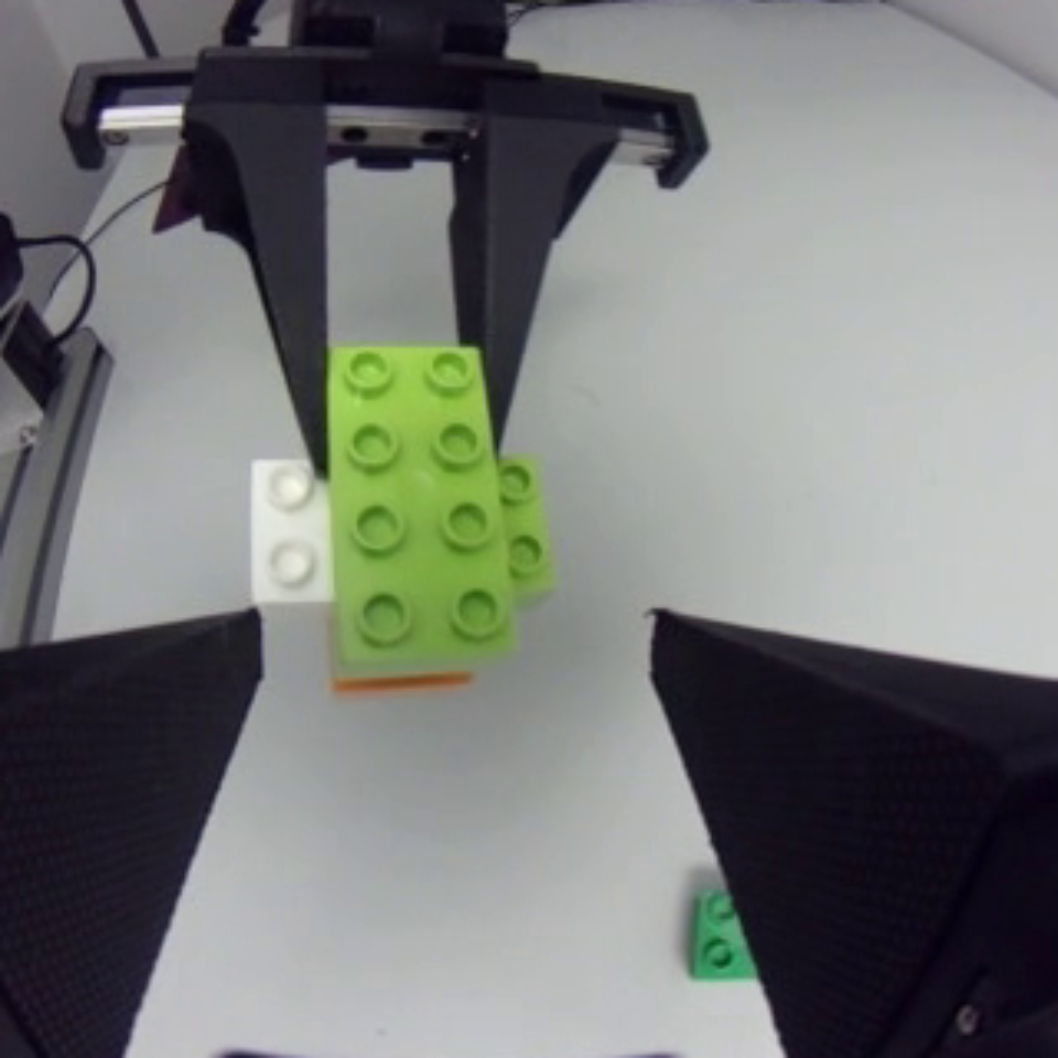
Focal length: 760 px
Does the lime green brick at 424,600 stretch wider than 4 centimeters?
No.
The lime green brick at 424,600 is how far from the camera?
Its depth is about 12.7 centimeters.
